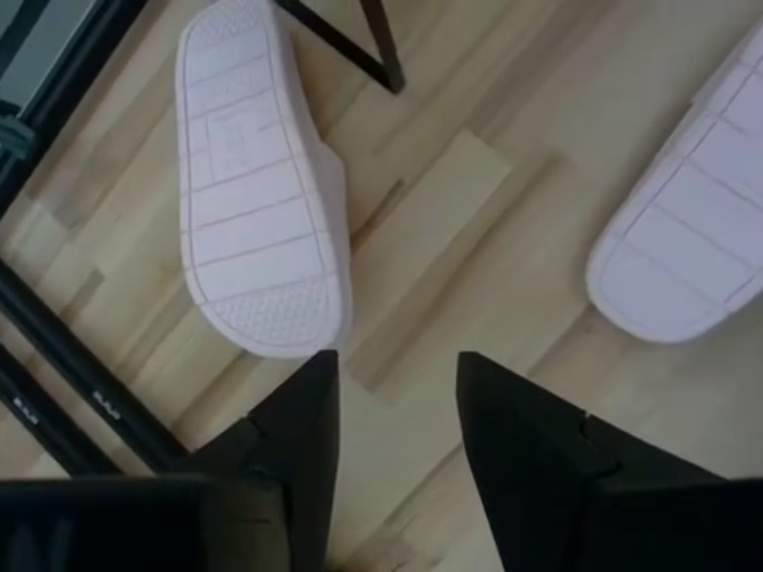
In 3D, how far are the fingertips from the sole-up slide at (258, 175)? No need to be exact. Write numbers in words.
Two hundred twenty-three millimetres

